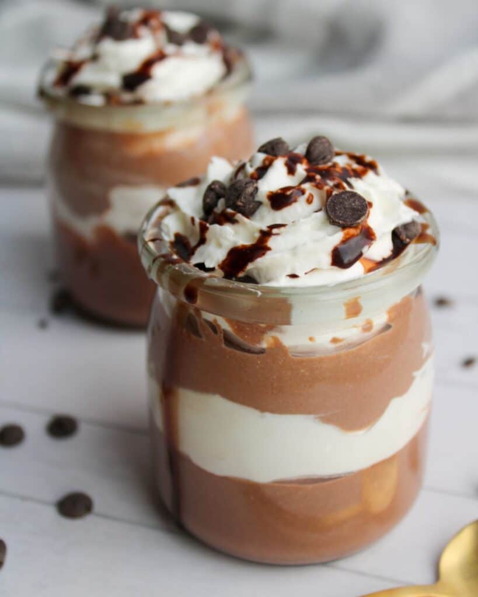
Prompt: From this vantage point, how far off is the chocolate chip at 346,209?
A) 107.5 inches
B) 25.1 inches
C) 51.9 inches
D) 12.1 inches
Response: D)

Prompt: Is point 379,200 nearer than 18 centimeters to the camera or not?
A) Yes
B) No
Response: B)

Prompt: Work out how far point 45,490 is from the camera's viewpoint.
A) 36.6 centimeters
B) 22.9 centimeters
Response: A)

